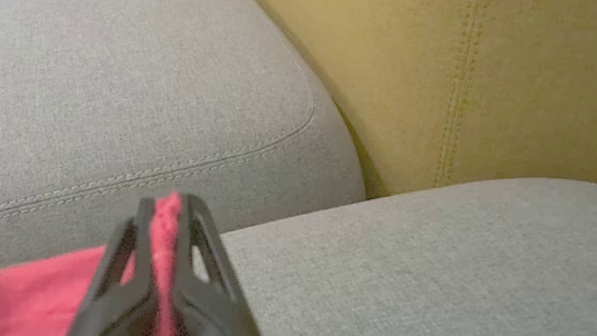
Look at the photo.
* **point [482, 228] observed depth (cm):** 31
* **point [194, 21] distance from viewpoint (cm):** 52
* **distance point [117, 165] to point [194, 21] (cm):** 20
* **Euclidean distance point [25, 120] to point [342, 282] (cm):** 28
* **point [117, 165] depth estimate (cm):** 38
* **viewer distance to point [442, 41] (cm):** 39
